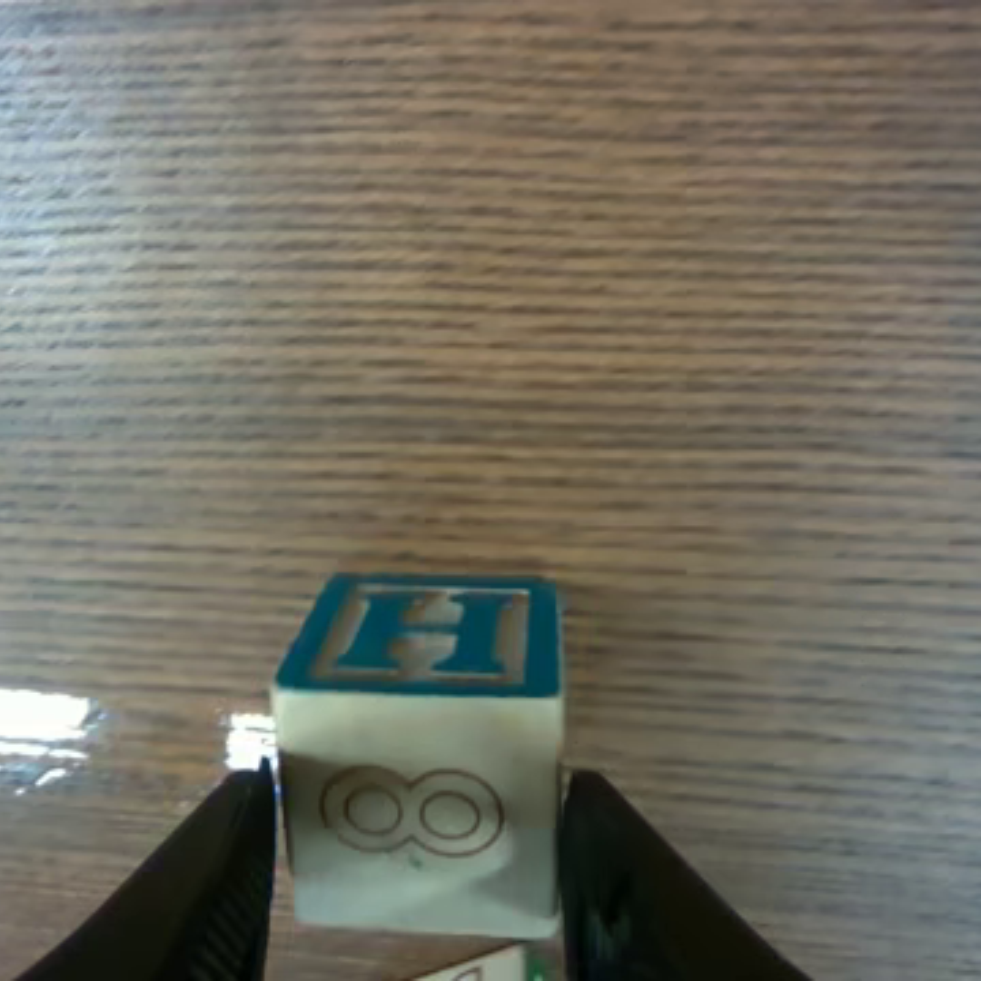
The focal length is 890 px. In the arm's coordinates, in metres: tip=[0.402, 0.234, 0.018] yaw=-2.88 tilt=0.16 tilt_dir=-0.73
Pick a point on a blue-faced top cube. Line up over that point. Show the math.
Blue-faced top cube: at (410, 636)
Spot straight below the gripper: (414, 813)
Offset right in the image ≈ -0.002 m
Offset up in the image ≈ 0.015 m
Image right, in the arm's axes = (cos(yaw), sin(yaw)) = (cos(-2.88), sin(-2.88)) = (-0.966, -0.259)
Image up, in the arm's axes = (-sin(yaw), cos(yaw)) = (0.259, -0.966)
Move = offset right * image right + offset up * image up = -0.002 * (-0.966, -0.259) + 0.015 * (0.259, -0.966) = (0.006, -0.014) m
Target = tip + move = (0.402, 0.234) + (0.006, -0.014) = (0.408, 0.220) m
Length of the move = sqrt(0.006^2 + (-0.014)^2) = 0.015 m
Lined up before the move (within 0.02 m)? 0.015 < 0.02, so yes
